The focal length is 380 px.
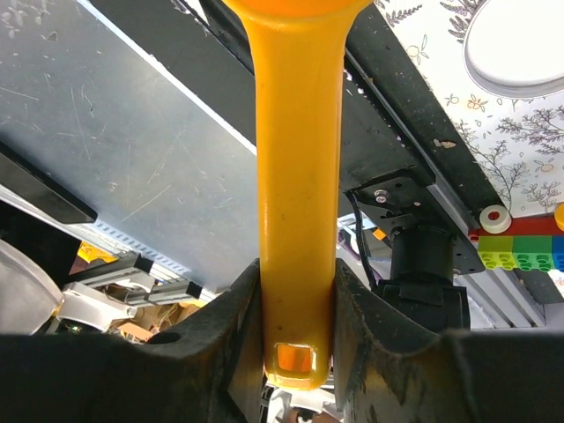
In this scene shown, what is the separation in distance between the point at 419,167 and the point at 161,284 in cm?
60.5

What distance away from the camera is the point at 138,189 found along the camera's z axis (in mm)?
484

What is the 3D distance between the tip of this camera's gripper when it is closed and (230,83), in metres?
0.205

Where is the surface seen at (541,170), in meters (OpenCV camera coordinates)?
(0.219, -0.035, 0.309)

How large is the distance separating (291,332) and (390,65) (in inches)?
9.37

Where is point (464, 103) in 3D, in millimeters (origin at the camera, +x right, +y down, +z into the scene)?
(135, -80, 274)

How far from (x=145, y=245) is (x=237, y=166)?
30.8cm

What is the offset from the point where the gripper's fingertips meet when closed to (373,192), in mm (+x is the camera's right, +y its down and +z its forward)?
(85, -39, 229)

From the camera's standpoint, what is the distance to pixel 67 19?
0.294 m

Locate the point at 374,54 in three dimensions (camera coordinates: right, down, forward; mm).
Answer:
(68, -116, 279)

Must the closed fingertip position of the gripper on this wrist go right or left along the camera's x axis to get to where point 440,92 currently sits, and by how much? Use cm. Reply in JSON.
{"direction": "right", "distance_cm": 10.8}

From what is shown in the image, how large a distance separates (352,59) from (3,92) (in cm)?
34.2

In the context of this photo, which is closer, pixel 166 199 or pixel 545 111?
pixel 545 111

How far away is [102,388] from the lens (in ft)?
0.105

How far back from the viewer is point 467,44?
0.235m

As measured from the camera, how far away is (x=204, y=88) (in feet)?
1.043

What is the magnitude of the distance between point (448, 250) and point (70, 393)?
1.288 feet

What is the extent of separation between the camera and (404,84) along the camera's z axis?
293 millimetres

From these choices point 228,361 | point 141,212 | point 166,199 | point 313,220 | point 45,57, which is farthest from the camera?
point 141,212

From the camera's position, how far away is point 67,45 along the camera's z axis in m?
0.316

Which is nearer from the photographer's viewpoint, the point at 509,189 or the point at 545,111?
the point at 545,111

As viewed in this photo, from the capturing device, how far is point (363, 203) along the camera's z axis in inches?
15.60

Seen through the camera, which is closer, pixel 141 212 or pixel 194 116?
pixel 194 116

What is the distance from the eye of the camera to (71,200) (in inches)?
21.13

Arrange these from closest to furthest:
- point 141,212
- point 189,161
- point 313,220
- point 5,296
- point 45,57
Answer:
point 313,220 < point 45,57 < point 189,161 < point 141,212 < point 5,296

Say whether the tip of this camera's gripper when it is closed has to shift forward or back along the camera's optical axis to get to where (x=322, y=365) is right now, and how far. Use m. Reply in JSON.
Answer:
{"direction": "back", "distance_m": 0.033}

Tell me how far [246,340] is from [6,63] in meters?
0.394
